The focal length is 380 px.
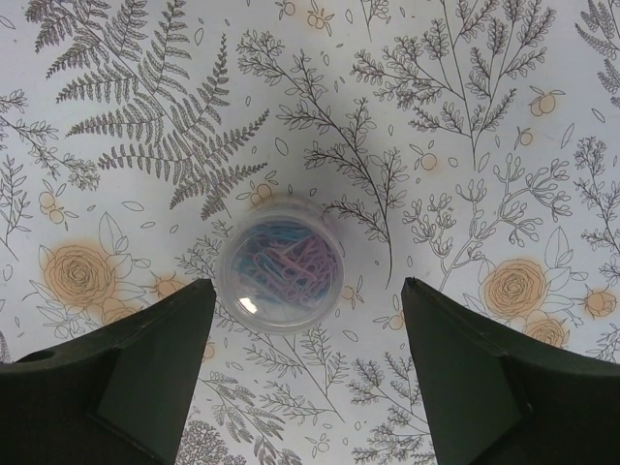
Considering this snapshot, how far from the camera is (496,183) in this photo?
21.5 centimetres

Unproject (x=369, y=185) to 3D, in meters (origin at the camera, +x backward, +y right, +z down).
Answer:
(-0.215, 0.033, -0.029)

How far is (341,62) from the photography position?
199 mm

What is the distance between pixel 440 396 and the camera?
10.7 centimetres

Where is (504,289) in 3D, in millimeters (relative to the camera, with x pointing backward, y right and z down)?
(-232, 119, 32)

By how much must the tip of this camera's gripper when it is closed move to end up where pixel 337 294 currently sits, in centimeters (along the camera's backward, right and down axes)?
(-4.0, 1.5, 0.9)

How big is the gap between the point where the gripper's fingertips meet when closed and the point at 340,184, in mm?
84

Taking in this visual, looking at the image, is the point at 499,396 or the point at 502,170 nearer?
the point at 499,396

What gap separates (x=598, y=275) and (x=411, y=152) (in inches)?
5.54

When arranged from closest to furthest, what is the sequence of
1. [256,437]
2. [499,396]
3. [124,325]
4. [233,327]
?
1. [499,396]
2. [124,325]
3. [233,327]
4. [256,437]

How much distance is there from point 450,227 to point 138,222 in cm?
18.2

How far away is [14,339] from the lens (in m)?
0.240

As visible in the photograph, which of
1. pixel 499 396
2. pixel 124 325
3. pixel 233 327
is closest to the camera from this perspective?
pixel 499 396

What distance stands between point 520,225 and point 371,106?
112 millimetres

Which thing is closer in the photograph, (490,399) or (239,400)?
(490,399)

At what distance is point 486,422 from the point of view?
0.257 ft

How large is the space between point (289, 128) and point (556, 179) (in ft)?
0.506

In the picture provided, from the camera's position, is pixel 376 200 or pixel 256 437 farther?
pixel 256 437

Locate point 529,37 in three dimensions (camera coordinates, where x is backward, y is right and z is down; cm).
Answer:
(-19.6, 11.4, -10.4)

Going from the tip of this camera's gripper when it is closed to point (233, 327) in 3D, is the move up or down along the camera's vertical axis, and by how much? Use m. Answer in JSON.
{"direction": "down", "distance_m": 0.038}

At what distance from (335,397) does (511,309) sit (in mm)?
126

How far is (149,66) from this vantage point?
198mm

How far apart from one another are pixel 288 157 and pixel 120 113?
0.094 m

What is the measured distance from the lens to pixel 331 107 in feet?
0.671

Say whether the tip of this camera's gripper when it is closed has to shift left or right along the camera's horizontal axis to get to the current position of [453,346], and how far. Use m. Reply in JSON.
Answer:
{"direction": "right", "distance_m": 0.038}

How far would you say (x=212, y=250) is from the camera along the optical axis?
0.738 ft

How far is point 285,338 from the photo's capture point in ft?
0.789
